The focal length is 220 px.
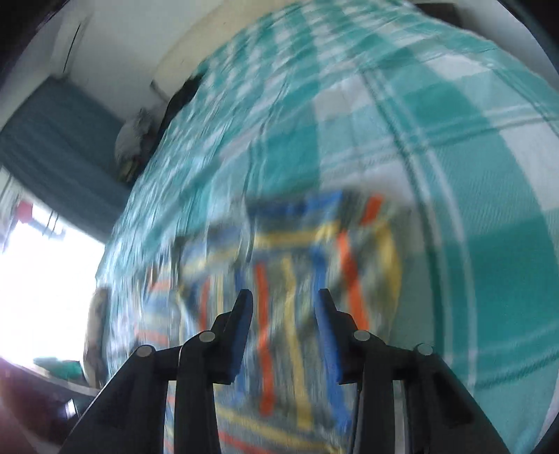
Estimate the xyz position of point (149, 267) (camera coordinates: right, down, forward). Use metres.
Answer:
(-0.265, 0.054, 0.364)

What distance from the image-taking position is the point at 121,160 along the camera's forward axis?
65.77 inches

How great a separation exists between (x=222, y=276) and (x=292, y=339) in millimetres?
104

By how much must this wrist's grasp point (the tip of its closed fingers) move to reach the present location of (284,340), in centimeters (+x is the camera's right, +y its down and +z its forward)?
(0.0, 3.6, 1.4)

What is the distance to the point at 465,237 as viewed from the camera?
9.7 cm

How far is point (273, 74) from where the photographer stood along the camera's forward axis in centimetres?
51.0

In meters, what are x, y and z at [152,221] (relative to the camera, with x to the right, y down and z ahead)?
(-0.333, -0.048, 0.475)

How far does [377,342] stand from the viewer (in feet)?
0.231

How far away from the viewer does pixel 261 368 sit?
0.144 metres

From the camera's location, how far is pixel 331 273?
14.2 cm

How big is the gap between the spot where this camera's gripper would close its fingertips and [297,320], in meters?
0.027

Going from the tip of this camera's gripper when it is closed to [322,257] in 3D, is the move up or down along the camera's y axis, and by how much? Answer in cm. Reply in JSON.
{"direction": "up", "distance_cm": 2.4}

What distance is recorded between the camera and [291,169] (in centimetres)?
21.5

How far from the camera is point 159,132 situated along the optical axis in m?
1.425

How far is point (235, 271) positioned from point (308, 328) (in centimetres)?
9.5

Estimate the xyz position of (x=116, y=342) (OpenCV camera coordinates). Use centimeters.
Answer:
(-42.0, 25.6, 37.3)

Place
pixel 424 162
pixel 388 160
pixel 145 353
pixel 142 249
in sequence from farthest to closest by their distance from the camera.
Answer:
pixel 142 249, pixel 388 160, pixel 424 162, pixel 145 353

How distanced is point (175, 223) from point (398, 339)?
37.4cm

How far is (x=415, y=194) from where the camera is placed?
0.128 meters

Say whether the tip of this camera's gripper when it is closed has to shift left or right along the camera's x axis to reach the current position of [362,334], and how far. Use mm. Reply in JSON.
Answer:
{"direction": "right", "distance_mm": 30}

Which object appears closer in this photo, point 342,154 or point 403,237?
point 403,237

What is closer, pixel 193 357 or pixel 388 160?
pixel 193 357

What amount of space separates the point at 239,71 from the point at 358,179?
41.08 inches

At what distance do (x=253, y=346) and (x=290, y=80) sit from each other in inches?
20.77

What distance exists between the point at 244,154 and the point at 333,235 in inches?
7.79

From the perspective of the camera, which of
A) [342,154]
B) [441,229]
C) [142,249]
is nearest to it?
[441,229]

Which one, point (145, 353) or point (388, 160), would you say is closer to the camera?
point (145, 353)
